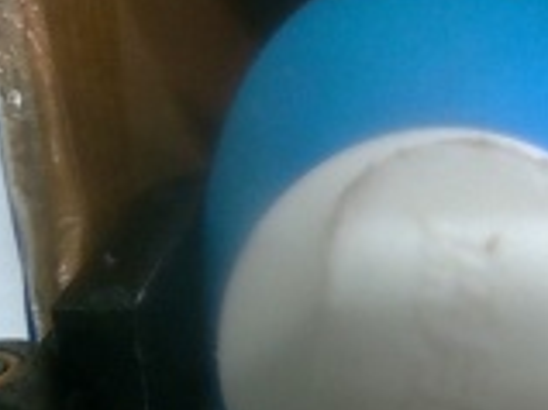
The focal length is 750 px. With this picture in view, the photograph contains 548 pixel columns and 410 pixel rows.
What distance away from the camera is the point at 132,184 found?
0.091 metres

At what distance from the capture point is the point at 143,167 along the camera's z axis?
0.310 feet

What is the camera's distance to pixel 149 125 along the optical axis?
9.9 cm

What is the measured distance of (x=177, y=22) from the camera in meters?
0.132

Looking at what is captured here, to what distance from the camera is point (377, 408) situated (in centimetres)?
7.0

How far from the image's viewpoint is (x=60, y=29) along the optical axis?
0.298 feet

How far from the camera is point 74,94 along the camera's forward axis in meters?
0.093
